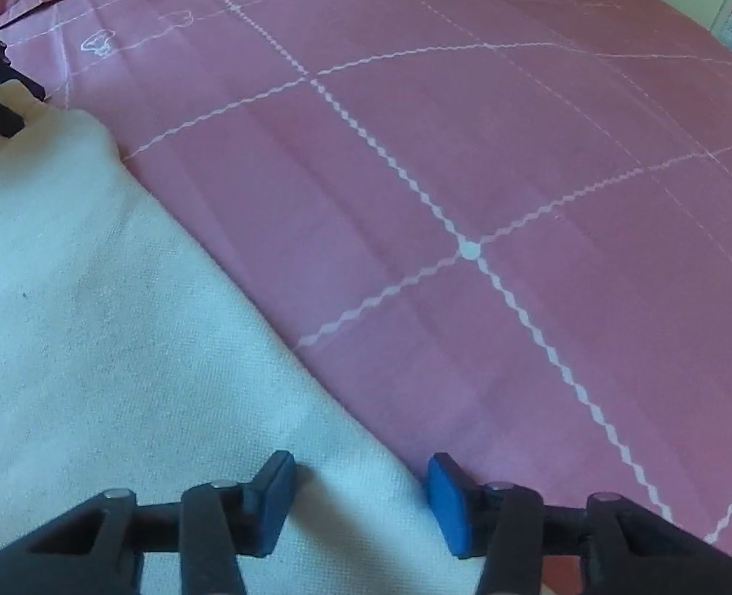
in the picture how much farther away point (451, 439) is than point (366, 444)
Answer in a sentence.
Point (451, 439) sits deeper in the scene than point (366, 444), by 2.9 cm.
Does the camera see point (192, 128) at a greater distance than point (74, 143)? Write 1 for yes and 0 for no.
1
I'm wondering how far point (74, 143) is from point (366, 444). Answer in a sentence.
The distance of point (366, 444) from point (74, 143) is about 20.7 cm.
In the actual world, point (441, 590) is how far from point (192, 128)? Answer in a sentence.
The actual distance between point (441, 590) and point (192, 128) is close to 24.4 cm.
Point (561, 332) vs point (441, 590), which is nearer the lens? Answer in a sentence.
Of point (441, 590) and point (561, 332), the one nearer the lens is point (441, 590).
